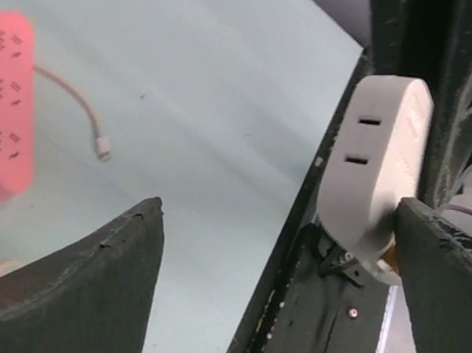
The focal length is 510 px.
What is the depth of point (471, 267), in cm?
8.9
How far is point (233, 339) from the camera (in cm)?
42.5
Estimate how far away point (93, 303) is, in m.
0.090
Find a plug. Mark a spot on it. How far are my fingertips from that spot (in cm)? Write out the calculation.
Where the fingertips would meet: at (277, 211), depth ≈ 14.9 cm
Plug: at (371, 176), depth ≈ 13.7 cm
Forward = object depth − fingertip depth = 13.7 − 14.9 = -1.2 cm
Right of the fingertips ≈ 2.5 cm
Down from the fingertips ≈ -1.1 cm
Total distance = √(forward² + right² + down²) = √((-1.2)² + 2.5² + (-1.1)²) = 3.0 cm
